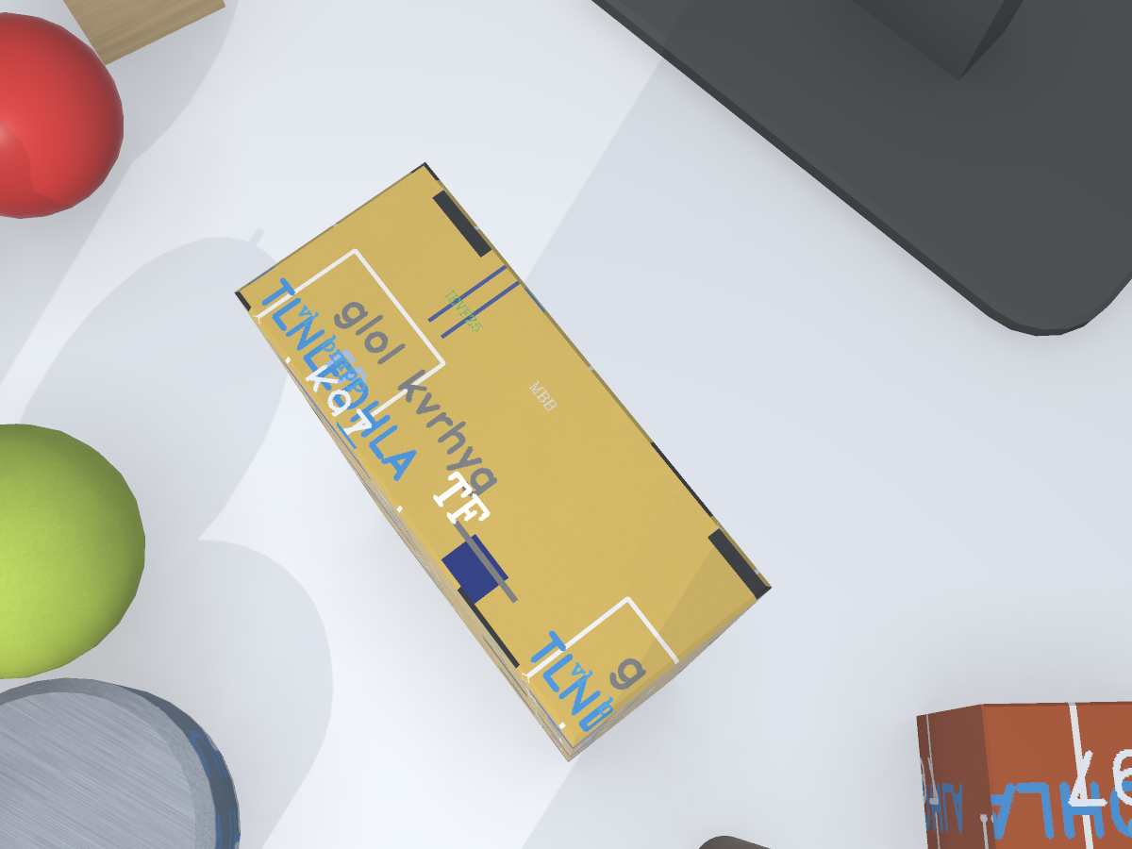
In this image, the depth of the box at (502, 458) is roughly 20.6 centimetres.
From the lens, the spot at pixel (349, 794) is about 36.8 centimetres away.
In this image, the depth of the spot at pixel (1085, 95) is roughly 41.8 centimetres.
